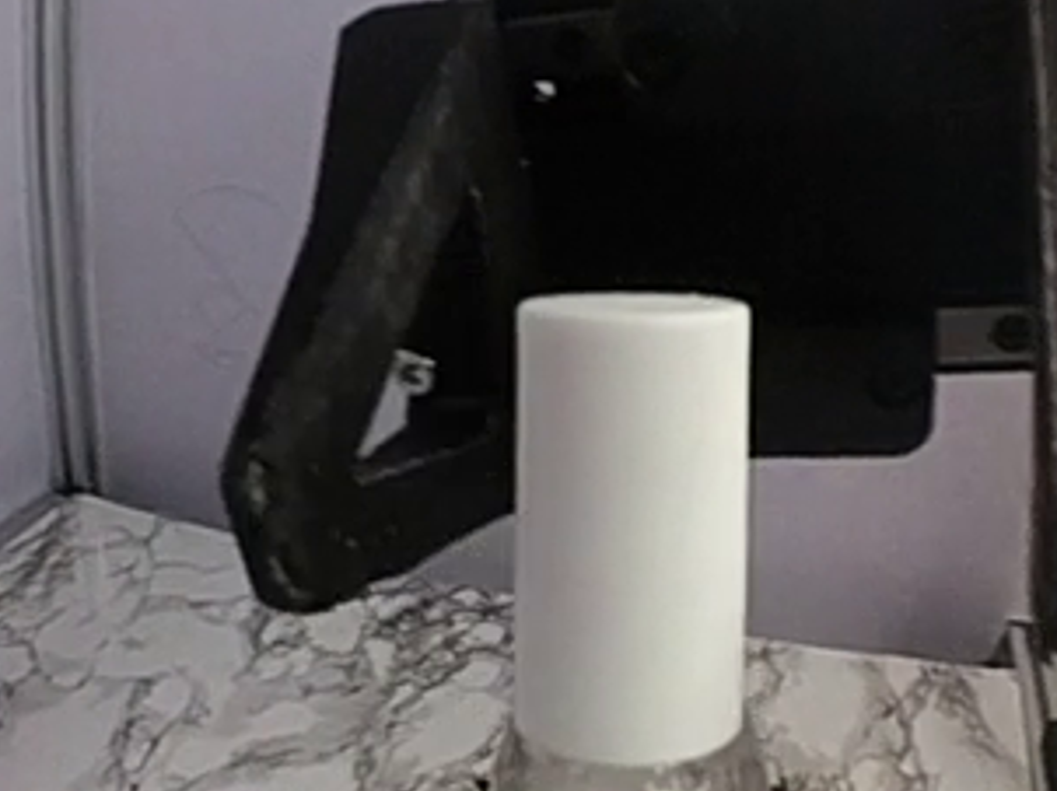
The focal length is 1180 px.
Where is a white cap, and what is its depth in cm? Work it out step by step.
Position in the image: (635, 379)
Endpoints: (515, 528), (746, 531)
Span in the image = √((746 − 515)² + (531 − 528)²) = 231 px
Real span ≈ 1.5 cm
Distance = focal length × real span ÷ span in the image = 1180 × 1.5 ÷ 231 = 7.7 cm
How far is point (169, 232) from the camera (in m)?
0.820
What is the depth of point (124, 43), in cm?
78.6
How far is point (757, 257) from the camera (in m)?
0.151
